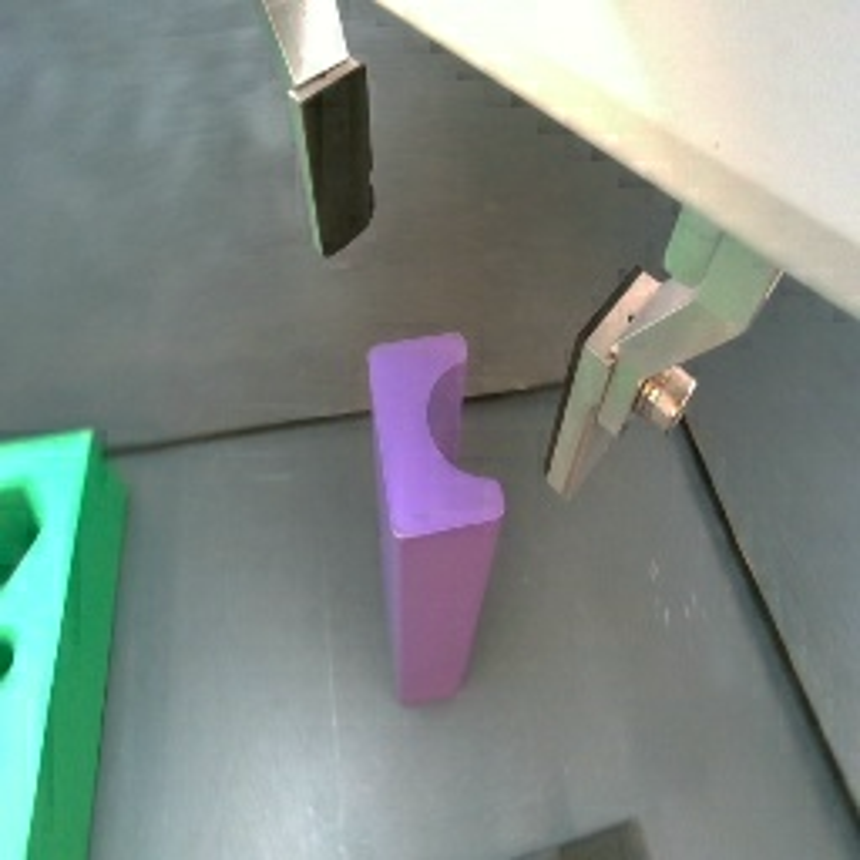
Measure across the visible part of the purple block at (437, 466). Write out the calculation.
True size ≈ 14.8 cm
Opposite edges: (429, 339), (453, 691)
Size in the image = sqrt((453 - 429)^2 + (691 - 339)^2) = 353 px
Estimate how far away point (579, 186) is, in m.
0.345
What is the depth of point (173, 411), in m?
0.337
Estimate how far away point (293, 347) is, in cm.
34.0
